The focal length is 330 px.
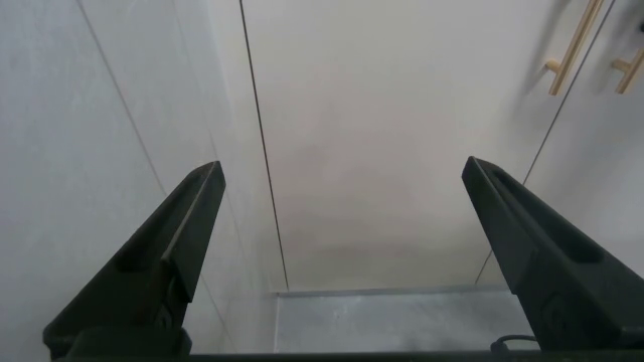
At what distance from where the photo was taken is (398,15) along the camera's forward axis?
35.2 cm

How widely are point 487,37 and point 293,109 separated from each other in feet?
0.792

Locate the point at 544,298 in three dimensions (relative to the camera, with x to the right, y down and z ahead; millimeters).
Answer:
(58, 29, 84)

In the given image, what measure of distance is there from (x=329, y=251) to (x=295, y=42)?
393 millimetres

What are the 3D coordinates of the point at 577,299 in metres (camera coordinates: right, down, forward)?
(0.057, 0.026, 0.073)

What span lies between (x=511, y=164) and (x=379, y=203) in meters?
0.210

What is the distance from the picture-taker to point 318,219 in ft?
1.850

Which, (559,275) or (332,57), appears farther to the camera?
(332,57)

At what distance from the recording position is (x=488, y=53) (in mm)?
386

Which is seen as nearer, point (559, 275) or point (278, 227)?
point (559, 275)

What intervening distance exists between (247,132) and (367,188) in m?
0.206

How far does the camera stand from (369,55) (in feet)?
1.244

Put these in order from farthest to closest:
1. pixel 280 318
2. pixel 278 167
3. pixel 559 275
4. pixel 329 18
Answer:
pixel 280 318 → pixel 278 167 → pixel 329 18 → pixel 559 275

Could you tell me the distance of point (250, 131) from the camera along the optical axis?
0.439 meters

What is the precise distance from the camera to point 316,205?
1.772 feet

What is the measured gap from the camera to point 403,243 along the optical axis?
62.8 centimetres

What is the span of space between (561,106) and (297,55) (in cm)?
36.1

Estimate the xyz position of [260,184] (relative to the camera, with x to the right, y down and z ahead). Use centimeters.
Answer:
(-9.3, -0.1, 50.3)

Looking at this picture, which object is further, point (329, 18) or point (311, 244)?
point (311, 244)

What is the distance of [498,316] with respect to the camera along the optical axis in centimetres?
78.9

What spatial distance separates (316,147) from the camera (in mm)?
462

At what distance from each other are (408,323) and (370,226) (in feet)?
1.124

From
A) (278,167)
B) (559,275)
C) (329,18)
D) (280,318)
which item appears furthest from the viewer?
(280,318)
